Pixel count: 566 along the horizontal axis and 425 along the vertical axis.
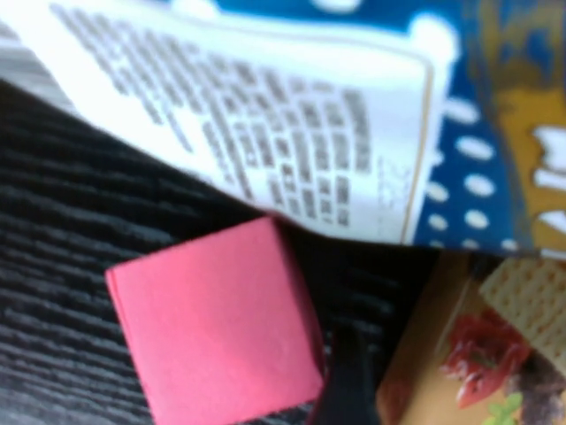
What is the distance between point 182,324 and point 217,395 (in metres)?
0.02

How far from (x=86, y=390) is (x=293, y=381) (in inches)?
2.76

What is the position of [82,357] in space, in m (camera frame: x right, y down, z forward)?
(-0.056, 0.037, 0.152)

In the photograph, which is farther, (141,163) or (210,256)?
(141,163)

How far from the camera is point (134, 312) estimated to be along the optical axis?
0.12 metres

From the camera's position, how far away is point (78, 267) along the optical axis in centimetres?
15.2

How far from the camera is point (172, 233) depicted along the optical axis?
0.492ft

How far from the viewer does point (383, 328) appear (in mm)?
149

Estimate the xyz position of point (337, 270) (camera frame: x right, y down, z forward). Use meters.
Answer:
(0.015, 0.013, 0.149)

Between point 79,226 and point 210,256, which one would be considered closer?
point 210,256

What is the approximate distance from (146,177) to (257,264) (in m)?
0.05

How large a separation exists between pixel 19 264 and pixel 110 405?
0.05 m

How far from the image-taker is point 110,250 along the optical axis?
152 mm

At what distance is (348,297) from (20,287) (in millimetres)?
92

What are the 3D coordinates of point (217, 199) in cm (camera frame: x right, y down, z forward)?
(-1.8, -0.7, 14.9)

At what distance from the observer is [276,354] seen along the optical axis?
0.375 feet

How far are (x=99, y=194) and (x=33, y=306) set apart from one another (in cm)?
3.7

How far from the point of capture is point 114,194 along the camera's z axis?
0.15 meters

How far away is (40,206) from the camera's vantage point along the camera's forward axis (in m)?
0.15

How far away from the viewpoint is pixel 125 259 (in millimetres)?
151
